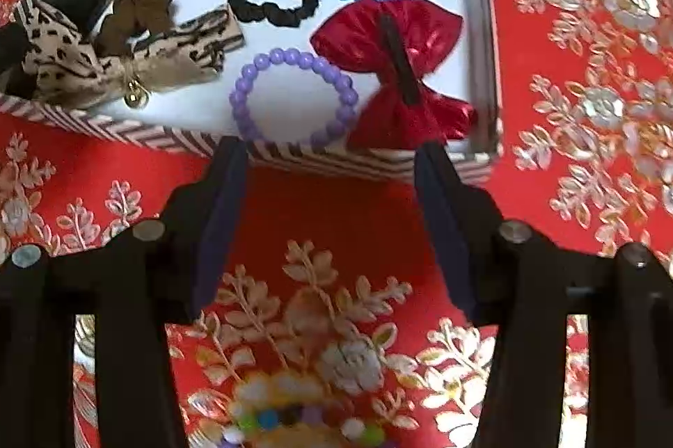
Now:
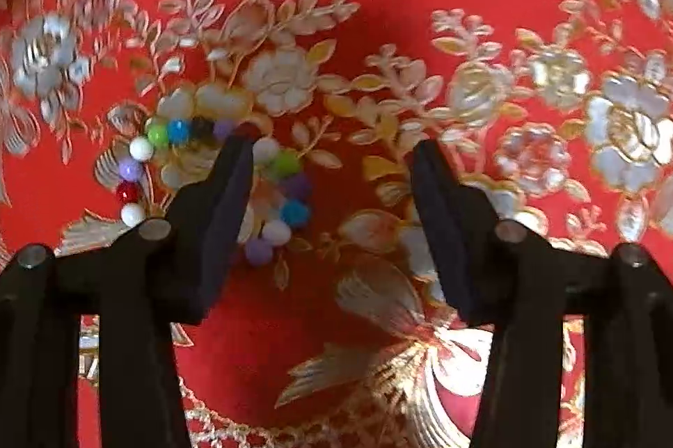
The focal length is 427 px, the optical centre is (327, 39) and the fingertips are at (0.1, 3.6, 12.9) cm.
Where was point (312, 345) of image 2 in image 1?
out of view
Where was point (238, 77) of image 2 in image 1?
[310, 366]
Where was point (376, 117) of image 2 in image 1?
[443, 383]
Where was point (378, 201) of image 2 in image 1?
[453, 443]
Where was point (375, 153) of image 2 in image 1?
[446, 410]
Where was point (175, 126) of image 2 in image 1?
[266, 417]
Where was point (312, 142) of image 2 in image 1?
[391, 411]
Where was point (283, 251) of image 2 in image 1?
out of view
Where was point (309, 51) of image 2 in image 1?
[372, 337]
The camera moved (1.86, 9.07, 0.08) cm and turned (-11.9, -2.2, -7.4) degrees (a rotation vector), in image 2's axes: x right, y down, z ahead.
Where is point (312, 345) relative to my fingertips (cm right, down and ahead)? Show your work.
In image 1: out of view, so can't triangulate
Estimated depth ≈ 11.7 cm
Right of the camera ≈ -0.5 cm
Down from the camera ≈ 10.3 cm
From the fingertips = (right, down, depth) − fingertips = (-0.5, 10.3, 11.7) − (0.1, 3.6, 12.9) = (-0.6, 6.7, -1.2) cm
Between the fingers? no
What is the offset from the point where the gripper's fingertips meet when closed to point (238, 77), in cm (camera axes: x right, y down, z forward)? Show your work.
In image 1: (310, 366)
Lens distortion: too large to triangulate
Estimated depth ≈ 16.8 cm
Right of the camera = (x − centre x) × depth / focal length = (238 − 327) × 16.8 / 427 = -3.5 cm
Down from the camera = (y − centre y) × depth / focal length = (77 − 39) × 16.8 / 427 = 1.5 cm
From the fingertips = (right, down, depth) − fingertips = (-3.5, 1.5, 16.8) − (0.1, 3.6, 12.9) = (-3.6, -2.1, 3.9) cm
Between the fingers? no
